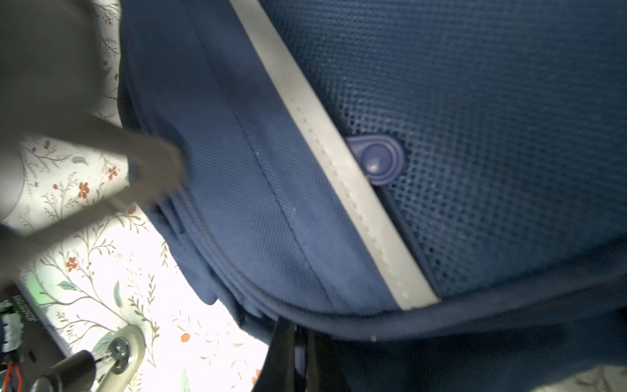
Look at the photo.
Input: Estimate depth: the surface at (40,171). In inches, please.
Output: Depth: 10.5 inches.
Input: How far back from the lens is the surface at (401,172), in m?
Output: Looks like 0.060 metres.
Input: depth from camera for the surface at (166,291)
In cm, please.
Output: About 20.3 centimetres.
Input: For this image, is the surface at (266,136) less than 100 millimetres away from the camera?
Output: Yes.
